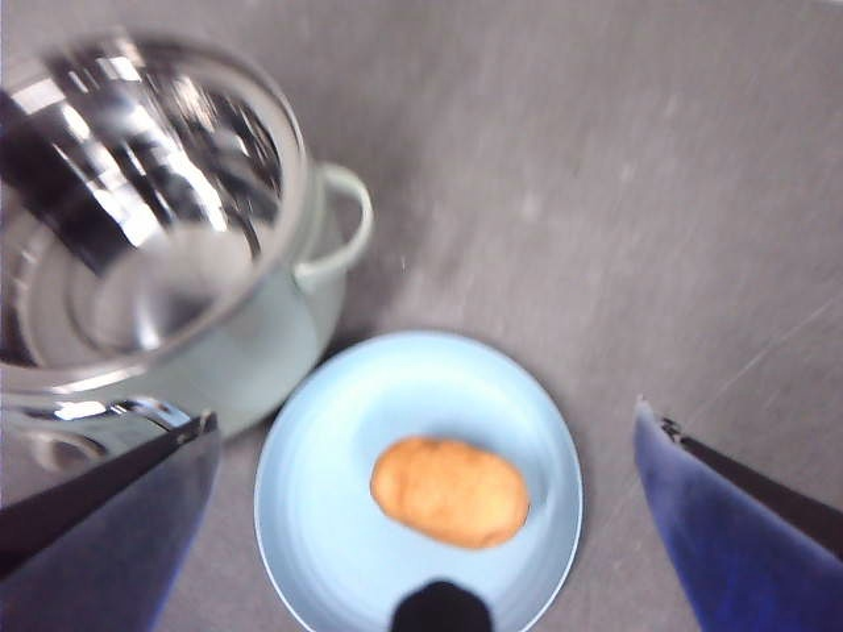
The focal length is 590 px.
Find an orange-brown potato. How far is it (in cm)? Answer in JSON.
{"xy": [452, 490], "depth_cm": 33.1}
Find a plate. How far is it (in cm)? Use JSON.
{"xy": [340, 562], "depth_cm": 36.5}
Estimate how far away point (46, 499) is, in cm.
8.7
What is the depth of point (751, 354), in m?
0.42
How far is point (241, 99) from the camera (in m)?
0.36
